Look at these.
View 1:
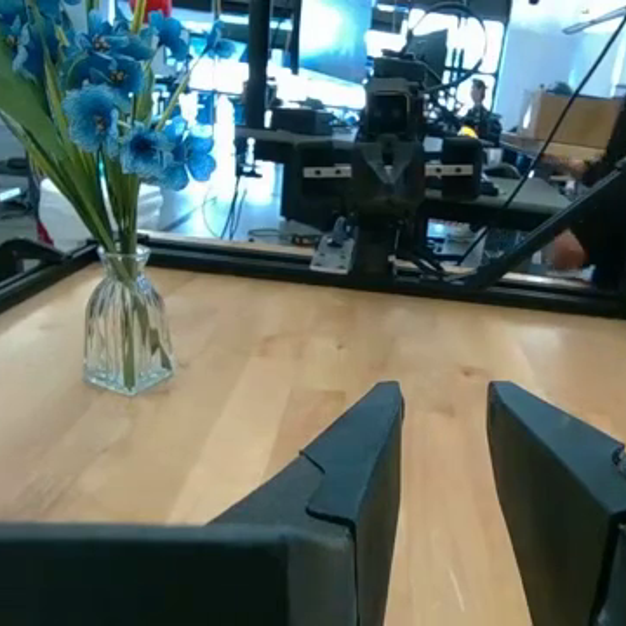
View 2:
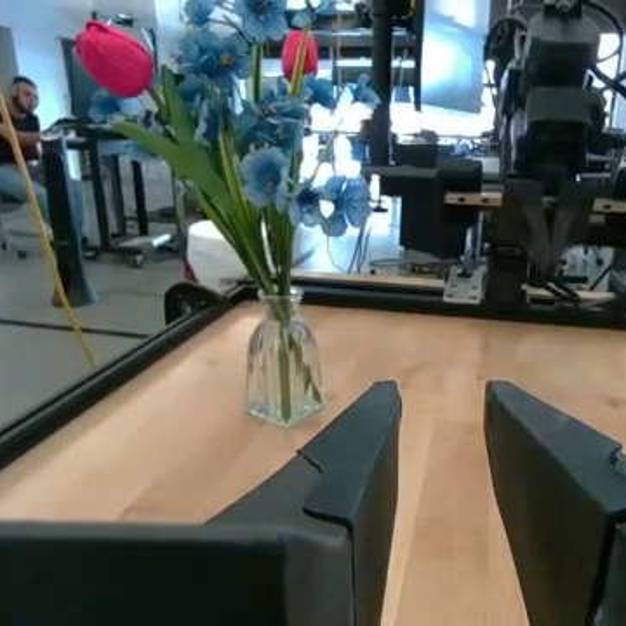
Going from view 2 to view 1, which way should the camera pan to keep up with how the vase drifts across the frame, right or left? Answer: left
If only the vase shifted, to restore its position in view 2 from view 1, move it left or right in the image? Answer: right
